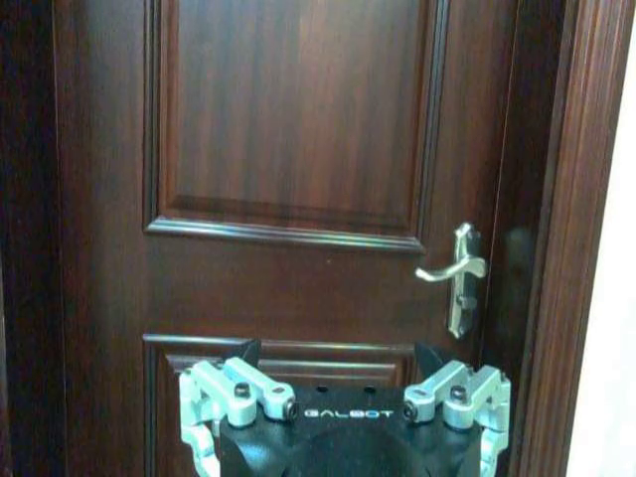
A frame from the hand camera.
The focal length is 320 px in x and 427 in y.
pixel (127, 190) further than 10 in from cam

Yes.

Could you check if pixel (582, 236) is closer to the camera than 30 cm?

No.

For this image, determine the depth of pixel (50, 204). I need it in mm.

446

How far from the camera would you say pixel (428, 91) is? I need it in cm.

50.7

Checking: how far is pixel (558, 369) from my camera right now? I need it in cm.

44.7

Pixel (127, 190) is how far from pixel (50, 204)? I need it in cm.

9.7

